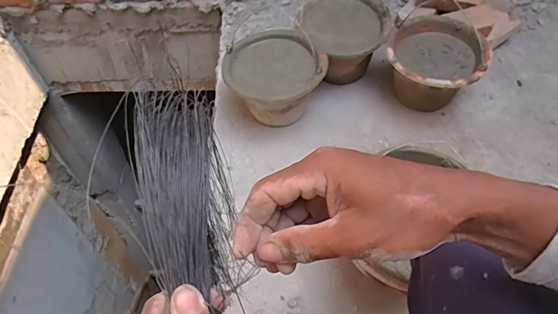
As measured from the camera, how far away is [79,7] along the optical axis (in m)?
1.43

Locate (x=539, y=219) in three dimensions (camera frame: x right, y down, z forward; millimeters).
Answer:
(155, 37, 244)

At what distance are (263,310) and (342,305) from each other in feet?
0.52

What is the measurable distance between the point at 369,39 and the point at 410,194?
2.987ft

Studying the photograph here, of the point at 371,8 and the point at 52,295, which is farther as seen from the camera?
the point at 52,295

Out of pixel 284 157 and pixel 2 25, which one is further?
pixel 2 25

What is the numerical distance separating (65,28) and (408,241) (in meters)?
1.61

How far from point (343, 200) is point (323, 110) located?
0.88 metres

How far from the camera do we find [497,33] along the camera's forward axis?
1.19 metres

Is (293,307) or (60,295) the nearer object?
(293,307)

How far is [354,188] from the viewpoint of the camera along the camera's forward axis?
24.1 cm

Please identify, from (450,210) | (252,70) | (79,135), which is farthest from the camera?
(79,135)

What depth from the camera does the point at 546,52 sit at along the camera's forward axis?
1.23m

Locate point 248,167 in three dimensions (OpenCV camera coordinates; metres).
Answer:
(-0.077, 0.026, 1.023)

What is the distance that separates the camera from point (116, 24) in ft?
4.96

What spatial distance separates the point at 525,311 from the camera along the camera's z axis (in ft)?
1.15

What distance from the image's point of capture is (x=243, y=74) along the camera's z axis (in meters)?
1.01

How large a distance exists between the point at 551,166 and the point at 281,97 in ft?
2.24

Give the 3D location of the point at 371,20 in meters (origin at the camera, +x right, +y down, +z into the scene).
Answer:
(0.252, -0.370, 1.109)

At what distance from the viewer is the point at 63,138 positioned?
1920 mm

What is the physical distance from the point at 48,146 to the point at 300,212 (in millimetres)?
2023

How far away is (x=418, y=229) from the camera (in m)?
0.24

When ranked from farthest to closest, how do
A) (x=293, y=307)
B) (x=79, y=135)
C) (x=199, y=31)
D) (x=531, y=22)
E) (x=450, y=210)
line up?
(x=79, y=135) → (x=199, y=31) → (x=531, y=22) → (x=293, y=307) → (x=450, y=210)
